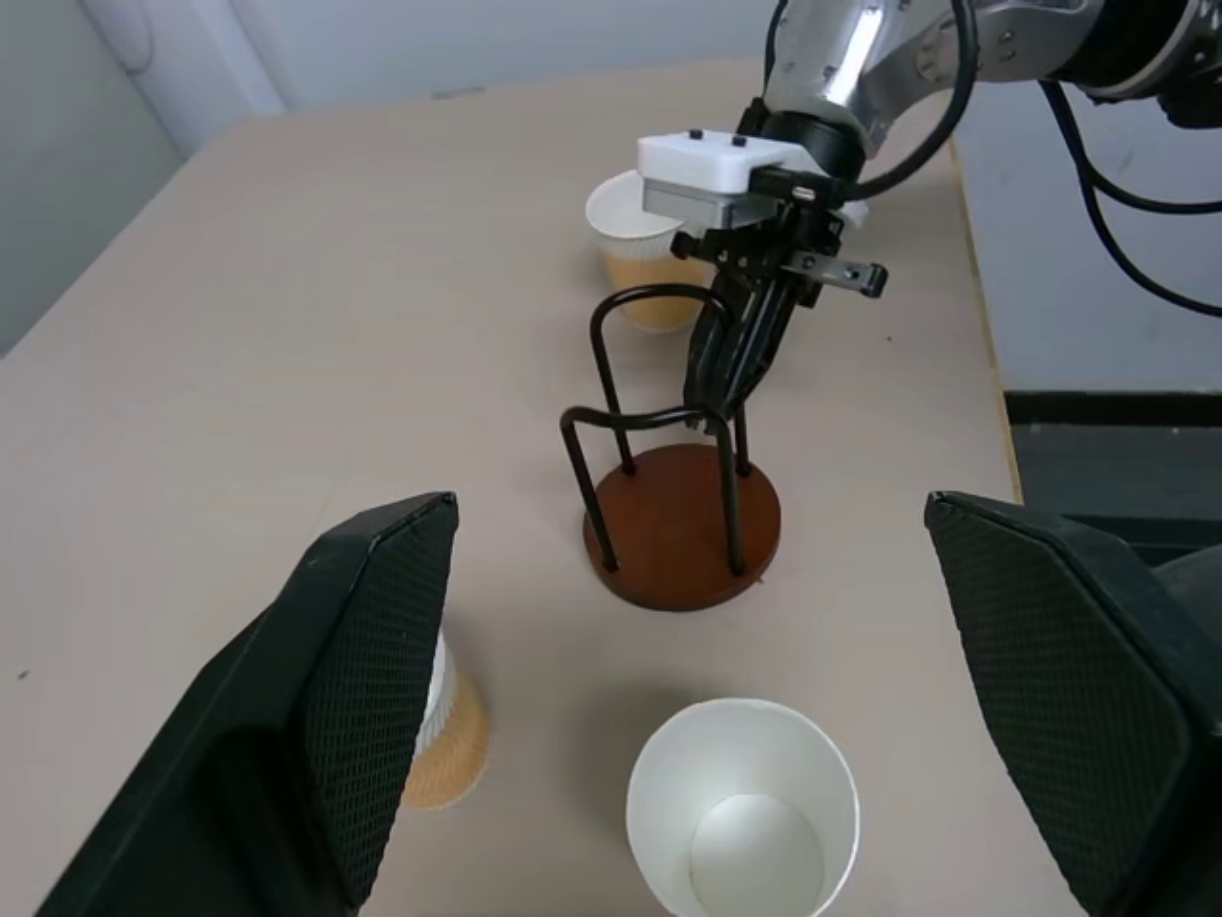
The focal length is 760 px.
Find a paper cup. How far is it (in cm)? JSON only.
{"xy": [745, 816], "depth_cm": 30.0}
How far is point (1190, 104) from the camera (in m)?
0.337
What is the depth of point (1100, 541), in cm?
7.4
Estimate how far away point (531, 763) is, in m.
0.340
